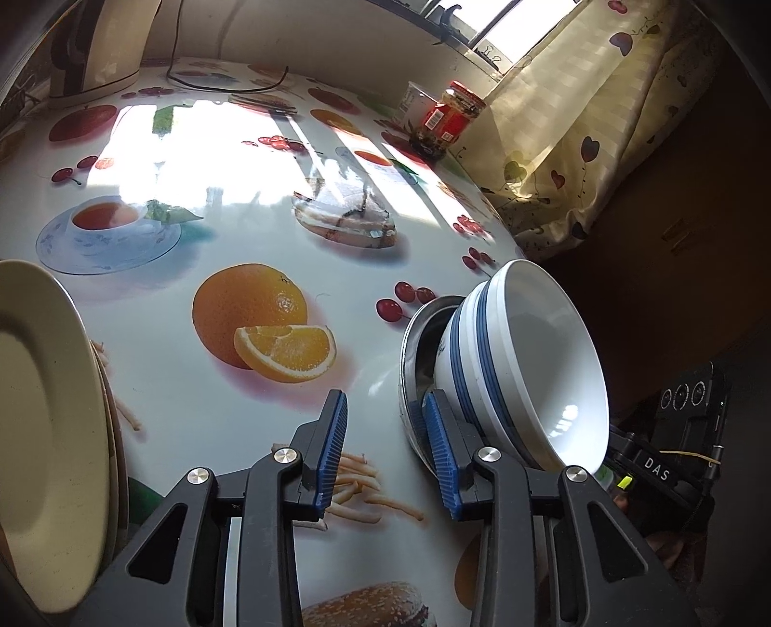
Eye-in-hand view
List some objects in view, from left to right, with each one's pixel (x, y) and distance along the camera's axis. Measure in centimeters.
white container: [416, 103]; 39.5 cm
glass jar: [458, 106]; 33.8 cm
white bowl: [548, 370]; 15.7 cm

